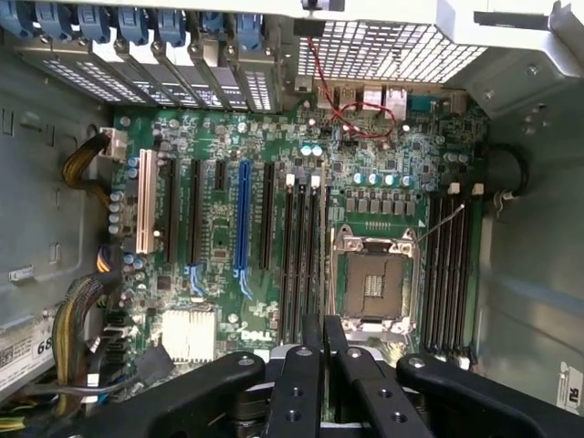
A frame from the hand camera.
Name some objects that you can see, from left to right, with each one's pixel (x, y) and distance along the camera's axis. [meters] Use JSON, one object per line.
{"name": "blue plastic clip", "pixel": [54, 19], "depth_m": 0.180}
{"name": "black yellow cable bundle", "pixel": [74, 167], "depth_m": 0.237}
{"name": "blue plastic clip", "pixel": [93, 21], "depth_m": 0.180}
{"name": "blue plastic clip", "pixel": [132, 21], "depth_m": 0.178}
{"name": "white expansion slot", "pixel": [148, 159], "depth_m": 0.289}
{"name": "blue plastic clip", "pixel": [171, 23], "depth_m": 0.179}
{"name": "black memory slot", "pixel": [172, 212], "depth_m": 0.298}
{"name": "black memory slot", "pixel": [194, 234], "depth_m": 0.300}
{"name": "blue plastic clip", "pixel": [212, 22], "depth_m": 0.184}
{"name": "black expansion slot", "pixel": [221, 166], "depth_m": 0.297}
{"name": "green motherboard", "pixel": [230, 229], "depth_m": 0.307}
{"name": "blue expansion slot", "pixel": [244, 204], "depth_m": 0.302}
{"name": "blue plastic clip", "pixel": [250, 37], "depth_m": 0.184}
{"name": "black memory slot", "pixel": [268, 186], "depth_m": 0.300}
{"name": "black memory slot", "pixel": [286, 267], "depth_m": 0.307}
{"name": "black memory slot", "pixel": [299, 261], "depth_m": 0.307}
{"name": "black memory slot", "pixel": [311, 278], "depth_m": 0.309}
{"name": "black memory slot", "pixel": [430, 286], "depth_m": 0.312}

